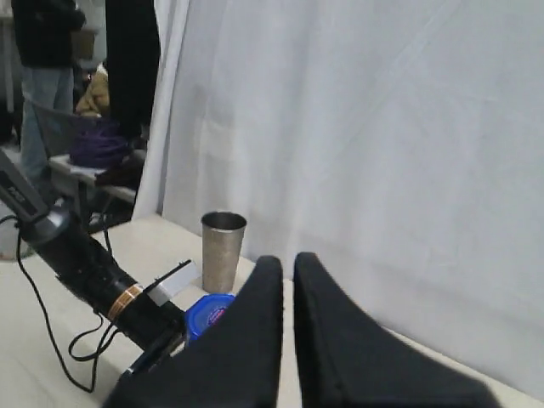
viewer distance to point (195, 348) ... 0.069m
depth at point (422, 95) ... 0.691m
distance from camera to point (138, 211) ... 1.118m
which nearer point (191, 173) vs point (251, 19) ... point (251, 19)
